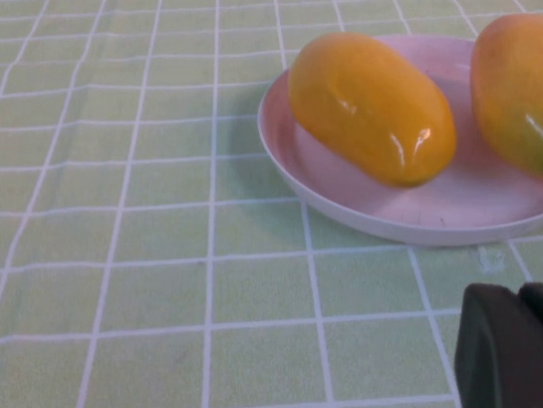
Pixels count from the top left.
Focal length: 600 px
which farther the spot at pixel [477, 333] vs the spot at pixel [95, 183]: The spot at pixel [95, 183]
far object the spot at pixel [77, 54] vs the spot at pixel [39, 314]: The spot at pixel [77, 54]
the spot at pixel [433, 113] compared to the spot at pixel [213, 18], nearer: The spot at pixel [433, 113]
